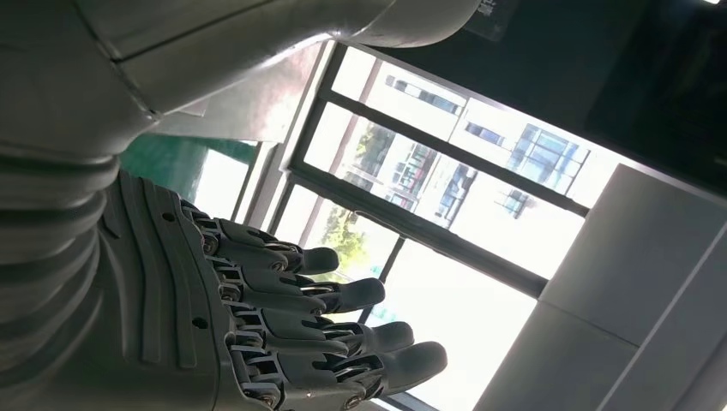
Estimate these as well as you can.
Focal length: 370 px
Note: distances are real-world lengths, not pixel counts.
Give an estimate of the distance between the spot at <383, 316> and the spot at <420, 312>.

approximately 0.267 m

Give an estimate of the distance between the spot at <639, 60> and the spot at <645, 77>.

approximately 0.017 m

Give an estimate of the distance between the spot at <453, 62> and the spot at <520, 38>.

approximately 0.062 m

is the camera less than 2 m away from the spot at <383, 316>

no

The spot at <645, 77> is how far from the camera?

approximately 0.338 m

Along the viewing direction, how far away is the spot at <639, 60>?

approximately 0.335 m

